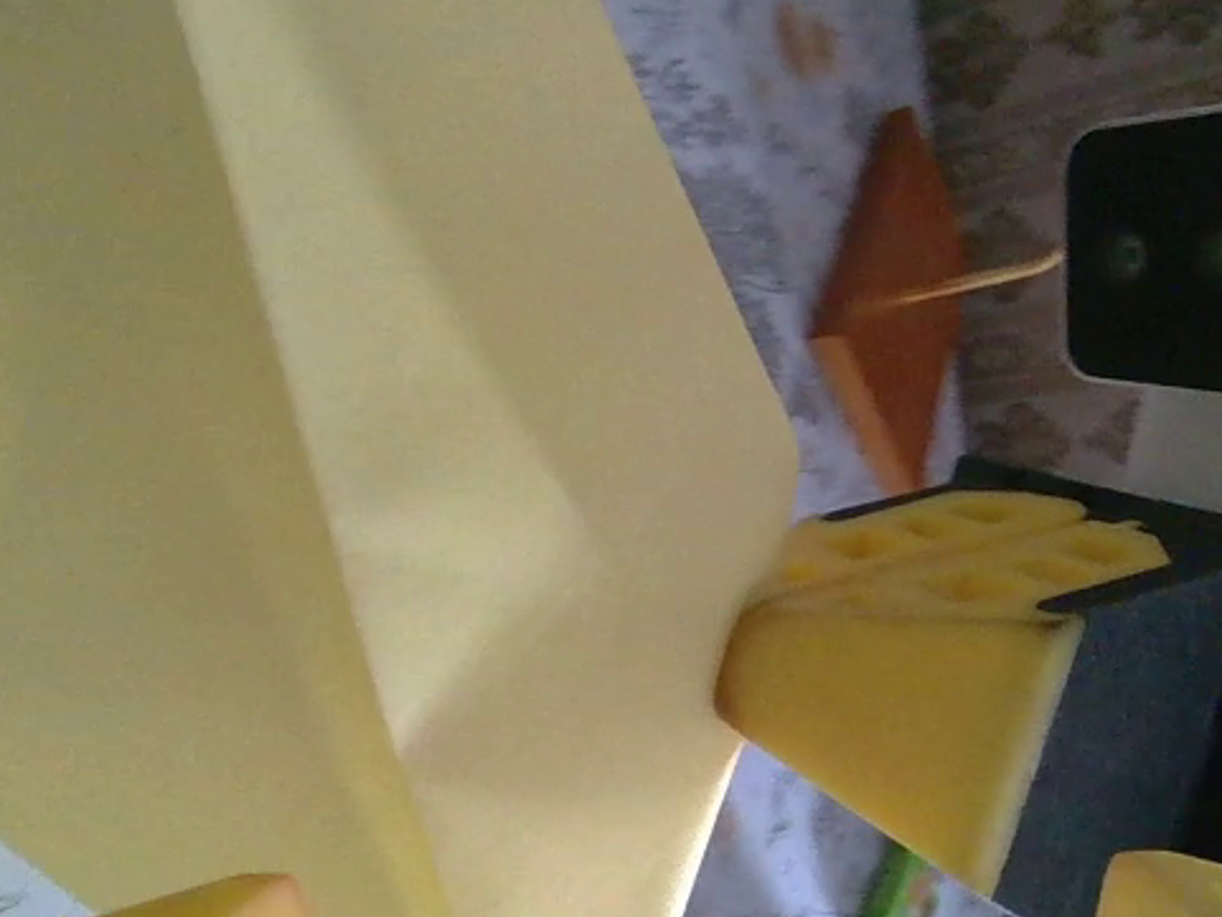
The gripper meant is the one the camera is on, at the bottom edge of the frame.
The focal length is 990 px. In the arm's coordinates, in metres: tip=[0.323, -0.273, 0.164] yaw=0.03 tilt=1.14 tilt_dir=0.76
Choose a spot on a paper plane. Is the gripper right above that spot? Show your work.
Paper plane: pixel (374, 448)
Going straight down, the gripper lands at: (476, 892)
Gap right in the image ≈ -0.027 m
Gap up in the image ≈ 0.043 m
Image right, in the arm's axes = (cos(yaw), sin(yaw)) = (cos(0.03), sin(0.03)) = (1.000, 0.030)
Image up, in the arm's axes = (-sin(yaw), cos(yaw)) = (-0.030, 1.000)
Move = gap right × image right + gap up × image up = -0.027 × (1.000, 0.030) + 0.043 × (-0.030, 1.000) = (-0.028, 0.042) m
Target = tip + move = (0.323, -0.273) + (-0.028, 0.042) = (0.295, -0.231) m
Length of the move = √((-0.028)² + 0.042²) = 0.050 m
Lined up (within 0.02 m)? 0.050 ≥ 0.02, so no
